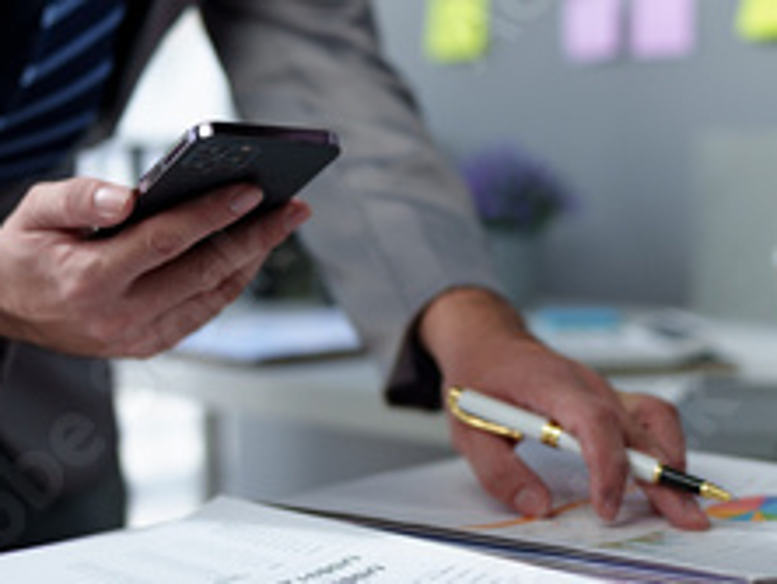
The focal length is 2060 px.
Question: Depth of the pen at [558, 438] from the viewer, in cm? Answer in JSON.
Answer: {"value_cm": 95.5}

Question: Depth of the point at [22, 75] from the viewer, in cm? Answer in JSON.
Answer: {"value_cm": 113.5}

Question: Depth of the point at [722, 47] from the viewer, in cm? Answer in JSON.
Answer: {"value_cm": 179.7}

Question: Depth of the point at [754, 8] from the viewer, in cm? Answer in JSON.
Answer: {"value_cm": 174.4}

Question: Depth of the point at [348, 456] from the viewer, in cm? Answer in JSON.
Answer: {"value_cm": 158.9}

